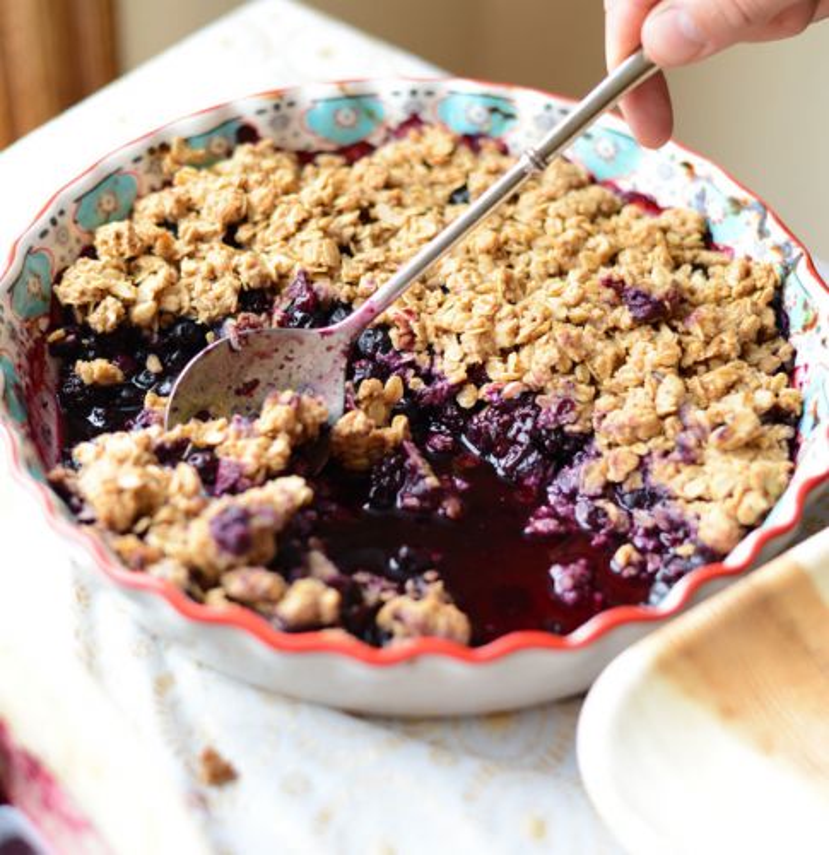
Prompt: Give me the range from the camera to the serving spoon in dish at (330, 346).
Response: The serving spoon in dish at (330, 346) sits about 54.6 cm away.

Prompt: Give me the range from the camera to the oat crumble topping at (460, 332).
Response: The oat crumble topping at (460, 332) sits about 55.2 cm away.

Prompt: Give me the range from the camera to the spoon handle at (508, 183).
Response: The spoon handle at (508, 183) sits about 53.6 cm away.

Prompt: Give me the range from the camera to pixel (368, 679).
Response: Pixel (368, 679) sits about 46.2 cm away.

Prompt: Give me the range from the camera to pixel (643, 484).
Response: Pixel (643, 484) sits about 52.3 cm away.

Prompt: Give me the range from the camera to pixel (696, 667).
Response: Pixel (696, 667) sits about 46.7 cm away.

